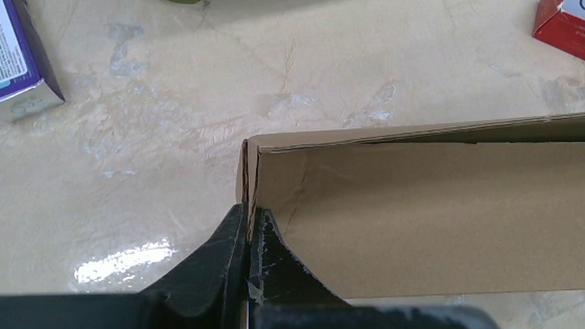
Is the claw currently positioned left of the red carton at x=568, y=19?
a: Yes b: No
a
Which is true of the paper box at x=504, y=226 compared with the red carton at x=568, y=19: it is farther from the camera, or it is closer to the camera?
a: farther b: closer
b
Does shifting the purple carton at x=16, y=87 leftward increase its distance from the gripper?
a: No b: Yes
b
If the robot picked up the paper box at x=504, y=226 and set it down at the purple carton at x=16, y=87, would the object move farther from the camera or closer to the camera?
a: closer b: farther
b
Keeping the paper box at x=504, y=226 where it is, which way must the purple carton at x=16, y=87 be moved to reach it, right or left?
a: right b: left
a
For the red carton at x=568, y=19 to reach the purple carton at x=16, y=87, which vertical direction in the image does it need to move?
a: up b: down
b
